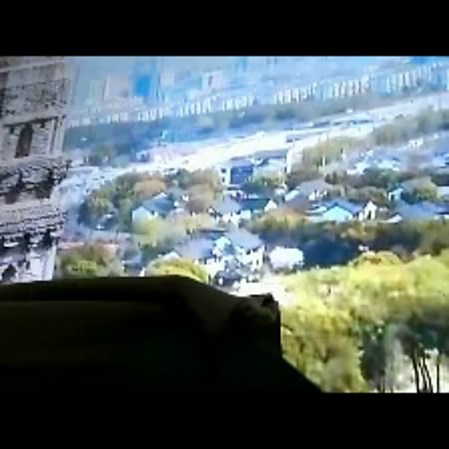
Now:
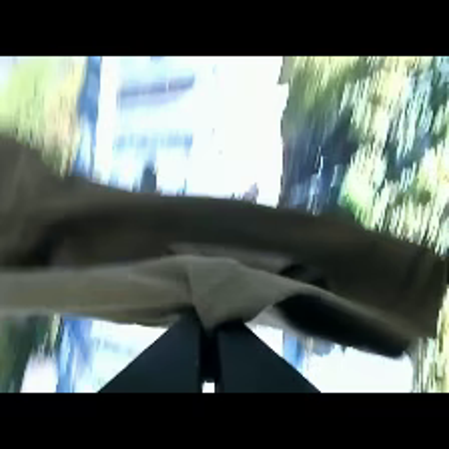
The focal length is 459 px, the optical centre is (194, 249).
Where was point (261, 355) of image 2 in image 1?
on the gripper
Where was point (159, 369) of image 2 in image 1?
on the gripper
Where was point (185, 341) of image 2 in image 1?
on the gripper
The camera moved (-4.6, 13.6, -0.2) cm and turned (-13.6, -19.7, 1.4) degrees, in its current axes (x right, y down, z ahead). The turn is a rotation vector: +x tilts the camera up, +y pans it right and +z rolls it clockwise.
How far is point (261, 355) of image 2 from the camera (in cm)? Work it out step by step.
In image 1: it moves with the camera, so can't triangulate
Depth by eye ≈ 12.0 cm
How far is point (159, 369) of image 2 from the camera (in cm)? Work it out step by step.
In image 1: it moves with the camera, so can't triangulate
Depth by eye ≈ 11.1 cm
